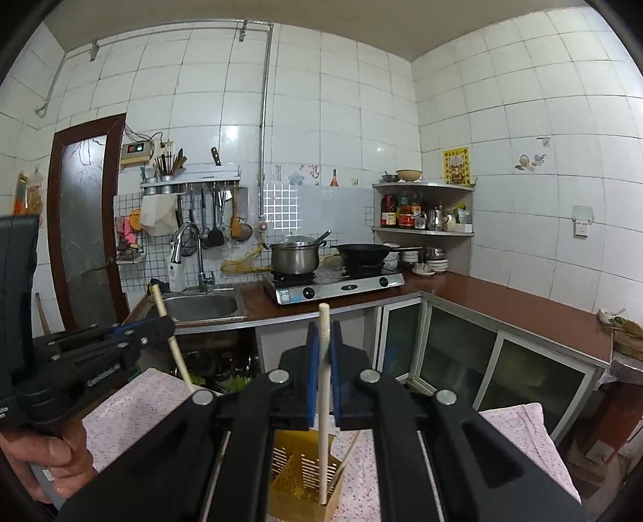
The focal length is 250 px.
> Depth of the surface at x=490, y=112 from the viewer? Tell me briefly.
The distance from the camera to the surface at x=490, y=112 is 118.2 centimetres.
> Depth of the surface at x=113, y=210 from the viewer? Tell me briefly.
The distance from the camera to the surface at x=113, y=210 is 106.9 centimetres.
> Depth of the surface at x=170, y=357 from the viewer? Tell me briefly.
The distance from the camera to the surface at x=170, y=357 is 117.8 centimetres.
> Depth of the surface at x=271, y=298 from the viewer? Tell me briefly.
The distance from the camera to the surface at x=271, y=298 is 121.8 centimetres.
